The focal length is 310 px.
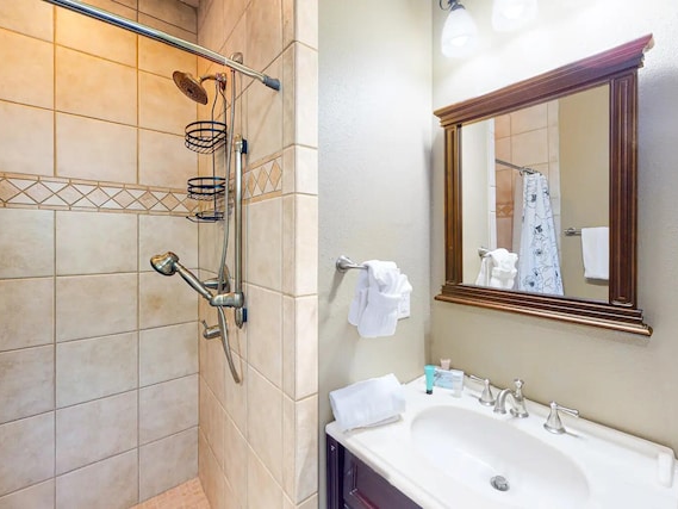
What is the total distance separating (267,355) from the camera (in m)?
1.01

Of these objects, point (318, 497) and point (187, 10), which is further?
point (187, 10)

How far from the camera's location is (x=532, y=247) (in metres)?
1.01

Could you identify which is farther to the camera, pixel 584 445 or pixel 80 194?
pixel 80 194

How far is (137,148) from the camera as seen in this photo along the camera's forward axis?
156 cm

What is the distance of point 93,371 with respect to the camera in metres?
1.47

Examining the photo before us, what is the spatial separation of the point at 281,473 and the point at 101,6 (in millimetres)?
2142

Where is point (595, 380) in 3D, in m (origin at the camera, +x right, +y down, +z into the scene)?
(0.74, 0.37, 0.87)

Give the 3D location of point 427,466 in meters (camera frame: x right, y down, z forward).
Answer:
(0.22, 0.52, 0.74)

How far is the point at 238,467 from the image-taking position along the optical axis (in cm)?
123

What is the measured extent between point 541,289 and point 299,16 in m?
1.10

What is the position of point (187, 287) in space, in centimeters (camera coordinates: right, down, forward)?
(-83, 18, 173)

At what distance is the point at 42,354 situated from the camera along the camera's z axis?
1.36 m

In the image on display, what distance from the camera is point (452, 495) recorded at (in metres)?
0.64

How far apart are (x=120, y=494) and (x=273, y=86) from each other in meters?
2.01

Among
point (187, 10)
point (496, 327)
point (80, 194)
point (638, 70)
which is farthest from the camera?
point (187, 10)

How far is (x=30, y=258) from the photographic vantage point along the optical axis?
1.33m

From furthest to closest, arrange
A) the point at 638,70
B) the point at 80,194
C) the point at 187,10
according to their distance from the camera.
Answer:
the point at 187,10 → the point at 80,194 → the point at 638,70

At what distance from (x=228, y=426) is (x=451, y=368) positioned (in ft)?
3.21

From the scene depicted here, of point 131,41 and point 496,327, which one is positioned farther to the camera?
point 131,41

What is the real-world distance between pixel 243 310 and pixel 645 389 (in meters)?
1.22

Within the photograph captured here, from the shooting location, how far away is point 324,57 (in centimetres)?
93

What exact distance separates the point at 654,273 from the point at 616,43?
629 mm
